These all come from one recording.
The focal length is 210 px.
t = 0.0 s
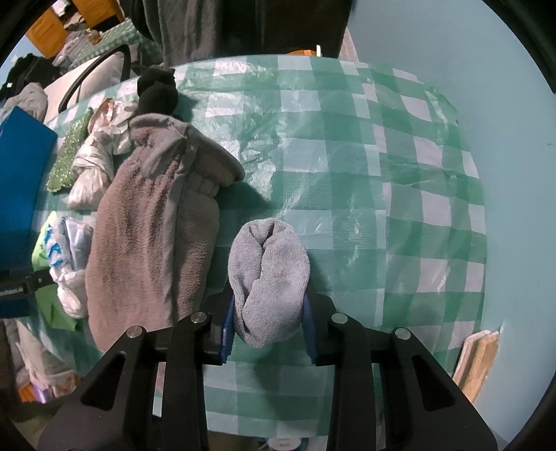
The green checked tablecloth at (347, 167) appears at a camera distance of 159 mm.
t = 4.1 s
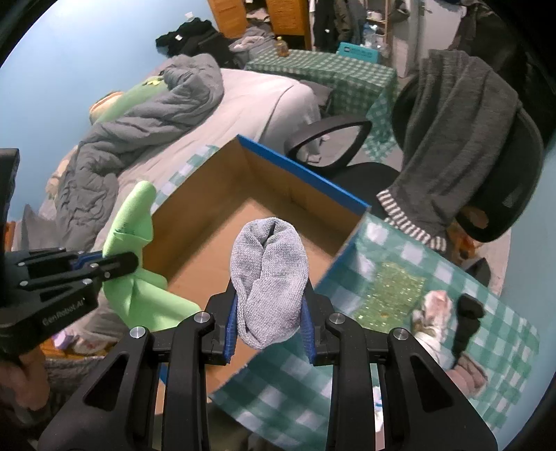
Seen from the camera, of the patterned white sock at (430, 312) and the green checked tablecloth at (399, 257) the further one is the green checked tablecloth.
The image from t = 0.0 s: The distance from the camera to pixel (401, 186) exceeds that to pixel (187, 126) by 58 mm.
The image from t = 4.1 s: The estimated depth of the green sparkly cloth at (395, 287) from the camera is 257 mm.
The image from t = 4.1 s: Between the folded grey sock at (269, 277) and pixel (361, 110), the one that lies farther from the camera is pixel (361, 110).
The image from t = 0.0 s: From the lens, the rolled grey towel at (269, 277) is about 100 mm away.
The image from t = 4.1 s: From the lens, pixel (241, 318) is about 90 mm away.
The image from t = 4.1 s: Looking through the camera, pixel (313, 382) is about 235 mm away.
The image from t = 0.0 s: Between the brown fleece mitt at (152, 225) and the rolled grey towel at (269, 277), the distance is 75 mm.
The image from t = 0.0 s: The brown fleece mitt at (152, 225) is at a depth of 114 mm.
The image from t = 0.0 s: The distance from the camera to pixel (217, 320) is 76 mm.
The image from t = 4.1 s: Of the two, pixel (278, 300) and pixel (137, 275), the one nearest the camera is pixel (278, 300).
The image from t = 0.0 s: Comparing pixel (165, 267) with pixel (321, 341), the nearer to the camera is pixel (321, 341).
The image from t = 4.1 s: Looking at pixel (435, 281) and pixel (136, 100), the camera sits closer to pixel (435, 281).
